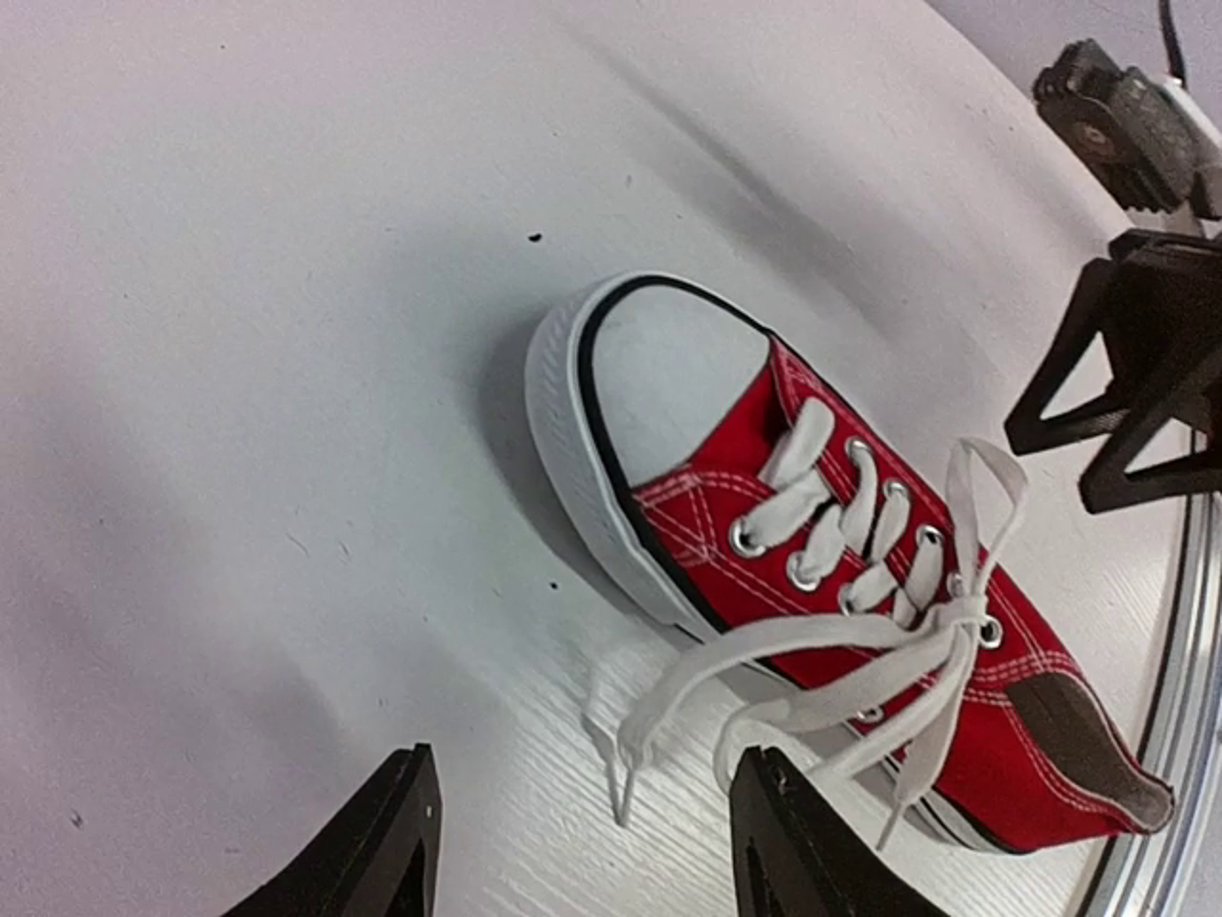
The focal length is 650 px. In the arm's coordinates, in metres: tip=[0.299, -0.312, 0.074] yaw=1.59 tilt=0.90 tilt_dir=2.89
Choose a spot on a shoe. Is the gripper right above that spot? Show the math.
Shoe: pixel (841, 554)
Where the gripper would land: (509, 751)
Error right in the picture ≈ 0.073 m
Error up in the picture ≈ 0.047 m
Picture right, in the arm's axes = (cos(yaw), sin(yaw)) = (cos(1.59), sin(1.59)) = (-0.019, 1.000)
Picture up, in the arm's axes = (-sin(yaw), cos(yaw)) = (-1.000, -0.019)
Move = error right * picture right + error up * picture up = 0.073 * (-0.019, 1.000) + 0.047 * (-1.000, -0.019) = (-0.048, 0.072) m
Goal = tip + move = (0.299, -0.312) + (-0.048, 0.072) = (0.251, -0.240) m
Distance to move = sqrt((-0.048)^2 + 0.072^2) = 0.087 m
Lined up (within 0.02 m)? 0.087 >= 0.02, so no
